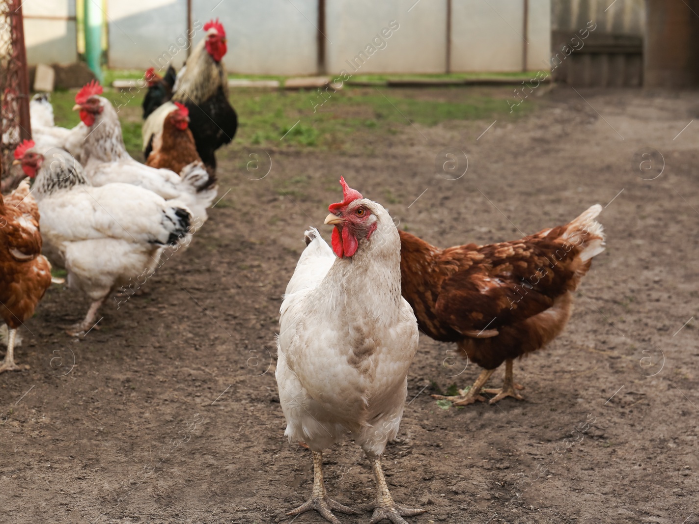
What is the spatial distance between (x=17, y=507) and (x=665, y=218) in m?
6.18

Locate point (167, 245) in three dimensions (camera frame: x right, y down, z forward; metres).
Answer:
(-1.26, -0.11, 4.85)

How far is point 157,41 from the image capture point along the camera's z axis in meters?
13.9

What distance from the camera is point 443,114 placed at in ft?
36.4

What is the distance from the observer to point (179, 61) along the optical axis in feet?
44.1

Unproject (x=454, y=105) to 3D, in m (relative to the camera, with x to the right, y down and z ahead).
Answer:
(1.77, -2.64, 11.79)

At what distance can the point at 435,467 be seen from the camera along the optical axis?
348cm

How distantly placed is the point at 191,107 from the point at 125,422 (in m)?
4.01

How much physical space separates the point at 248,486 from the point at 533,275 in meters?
1.89

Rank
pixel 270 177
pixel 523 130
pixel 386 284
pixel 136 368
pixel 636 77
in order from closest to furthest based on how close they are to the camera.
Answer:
pixel 386 284, pixel 136 368, pixel 270 177, pixel 523 130, pixel 636 77

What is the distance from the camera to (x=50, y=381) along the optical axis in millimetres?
4174

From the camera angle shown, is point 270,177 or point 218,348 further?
point 270,177

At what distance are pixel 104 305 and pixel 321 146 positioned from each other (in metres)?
4.74

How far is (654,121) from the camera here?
10484 millimetres

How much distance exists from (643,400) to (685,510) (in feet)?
3.40

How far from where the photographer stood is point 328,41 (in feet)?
47.5

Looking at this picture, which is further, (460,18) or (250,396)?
(460,18)

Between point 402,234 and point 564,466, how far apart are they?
4.91ft

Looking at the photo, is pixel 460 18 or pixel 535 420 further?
pixel 460 18

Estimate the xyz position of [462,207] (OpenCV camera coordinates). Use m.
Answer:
(1.18, -0.57, 7.27)

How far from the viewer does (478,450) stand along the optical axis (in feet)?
11.9

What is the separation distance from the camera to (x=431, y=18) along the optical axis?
14811 millimetres

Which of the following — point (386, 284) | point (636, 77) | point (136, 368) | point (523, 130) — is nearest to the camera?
point (386, 284)
